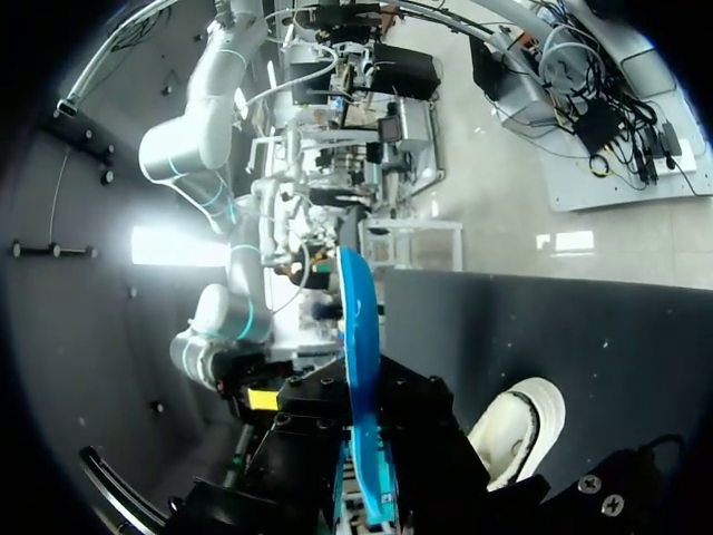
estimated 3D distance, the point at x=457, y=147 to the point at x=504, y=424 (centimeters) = 165.0
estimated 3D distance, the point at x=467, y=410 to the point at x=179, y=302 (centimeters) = 373.1
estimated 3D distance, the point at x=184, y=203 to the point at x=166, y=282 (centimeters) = 116.4
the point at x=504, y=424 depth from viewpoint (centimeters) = 17.3
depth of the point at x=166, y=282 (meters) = 2.340
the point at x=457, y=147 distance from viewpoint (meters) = 1.360
